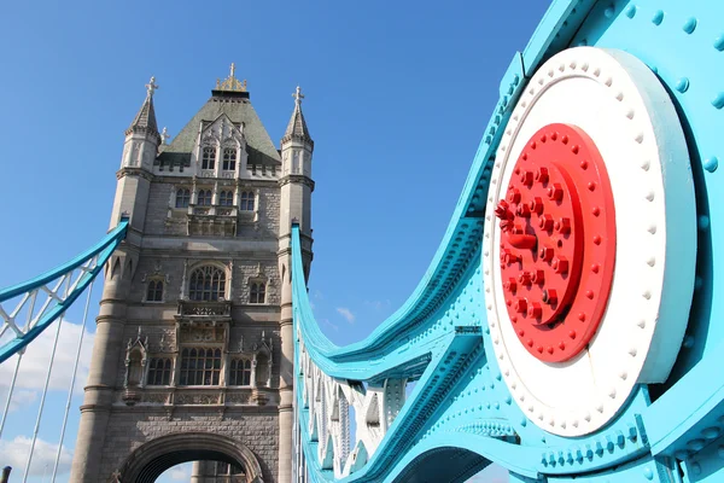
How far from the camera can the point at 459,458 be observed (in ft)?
20.4

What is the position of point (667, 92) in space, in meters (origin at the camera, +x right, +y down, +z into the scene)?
(1.39, -0.68, 2.81)

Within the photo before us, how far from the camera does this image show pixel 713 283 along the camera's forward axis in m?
2.49

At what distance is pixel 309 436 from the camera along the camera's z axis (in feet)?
47.3

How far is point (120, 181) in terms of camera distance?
25.7m

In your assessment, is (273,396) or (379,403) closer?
(379,403)

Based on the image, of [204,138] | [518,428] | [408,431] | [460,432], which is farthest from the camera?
[204,138]

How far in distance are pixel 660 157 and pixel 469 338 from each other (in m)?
2.50

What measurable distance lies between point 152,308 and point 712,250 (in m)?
23.2

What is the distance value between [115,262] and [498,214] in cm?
2243

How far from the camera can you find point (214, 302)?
23.5m

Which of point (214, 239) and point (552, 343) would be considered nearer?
point (552, 343)

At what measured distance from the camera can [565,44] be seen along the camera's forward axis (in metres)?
3.67

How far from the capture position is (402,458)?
22.4 ft

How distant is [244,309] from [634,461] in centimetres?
2192

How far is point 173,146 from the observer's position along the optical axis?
2802 cm

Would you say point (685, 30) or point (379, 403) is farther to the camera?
point (379, 403)

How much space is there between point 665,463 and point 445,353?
2476mm

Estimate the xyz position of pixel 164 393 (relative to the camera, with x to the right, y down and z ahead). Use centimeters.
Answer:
(-709, 545, 2220)

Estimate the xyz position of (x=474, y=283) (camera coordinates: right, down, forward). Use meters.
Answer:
(0.92, 0.34, 5.05)

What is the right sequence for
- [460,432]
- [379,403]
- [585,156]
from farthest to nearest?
1. [379,403]
2. [460,432]
3. [585,156]

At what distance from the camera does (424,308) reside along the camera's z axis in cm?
616

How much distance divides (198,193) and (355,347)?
1879 centimetres
